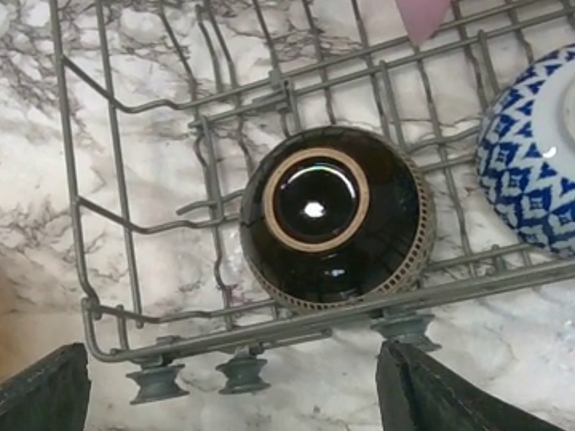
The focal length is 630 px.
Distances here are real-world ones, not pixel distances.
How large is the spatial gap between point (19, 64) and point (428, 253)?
337mm

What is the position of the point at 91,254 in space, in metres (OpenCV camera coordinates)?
(-0.133, 0.027, 0.420)

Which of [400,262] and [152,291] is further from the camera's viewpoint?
[152,291]

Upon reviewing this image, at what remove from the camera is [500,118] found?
330 mm

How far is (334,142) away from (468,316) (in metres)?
0.123

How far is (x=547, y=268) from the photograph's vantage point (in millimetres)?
258

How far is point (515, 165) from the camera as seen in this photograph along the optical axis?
0.320 metres

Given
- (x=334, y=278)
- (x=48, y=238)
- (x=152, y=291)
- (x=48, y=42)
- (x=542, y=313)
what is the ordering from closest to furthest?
(x=334, y=278)
(x=542, y=313)
(x=152, y=291)
(x=48, y=238)
(x=48, y=42)

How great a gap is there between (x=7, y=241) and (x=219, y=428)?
0.680 ft

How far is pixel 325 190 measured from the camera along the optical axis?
31.5 cm

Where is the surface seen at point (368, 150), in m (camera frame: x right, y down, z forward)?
(0.041, -0.032, 0.324)

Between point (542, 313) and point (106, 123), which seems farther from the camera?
point (106, 123)

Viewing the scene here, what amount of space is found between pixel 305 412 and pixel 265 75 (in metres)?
0.216

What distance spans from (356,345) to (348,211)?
9.3 centimetres

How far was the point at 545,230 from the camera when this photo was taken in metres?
0.324

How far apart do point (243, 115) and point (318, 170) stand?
0.377ft

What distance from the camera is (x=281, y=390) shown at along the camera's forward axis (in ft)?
1.195

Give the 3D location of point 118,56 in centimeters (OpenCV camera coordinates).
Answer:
(-12.1, -11.3, 45.4)

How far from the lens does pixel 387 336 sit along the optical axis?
0.278 m

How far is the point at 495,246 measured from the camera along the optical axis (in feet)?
1.153

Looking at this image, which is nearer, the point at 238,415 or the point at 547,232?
the point at 547,232

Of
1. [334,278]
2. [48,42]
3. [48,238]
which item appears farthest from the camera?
[48,42]

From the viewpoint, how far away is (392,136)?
0.388m
